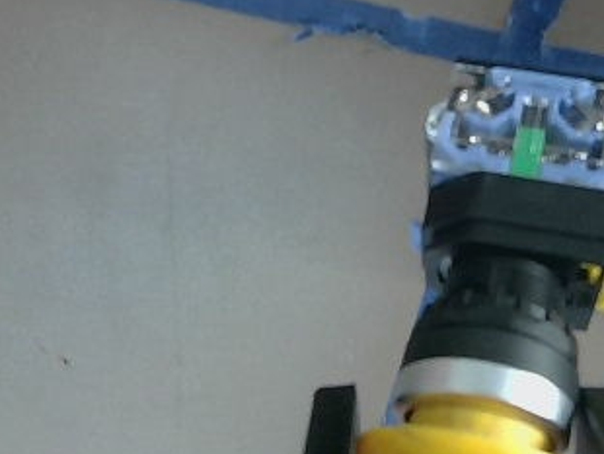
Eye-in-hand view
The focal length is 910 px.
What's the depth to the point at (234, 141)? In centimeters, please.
21.9 centimeters
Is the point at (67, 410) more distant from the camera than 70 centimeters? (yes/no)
No
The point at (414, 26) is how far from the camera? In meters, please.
0.186 meters
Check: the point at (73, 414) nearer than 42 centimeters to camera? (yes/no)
Yes
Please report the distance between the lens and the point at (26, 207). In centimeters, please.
25.0 centimeters
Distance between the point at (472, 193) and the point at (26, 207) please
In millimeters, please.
141 millimeters
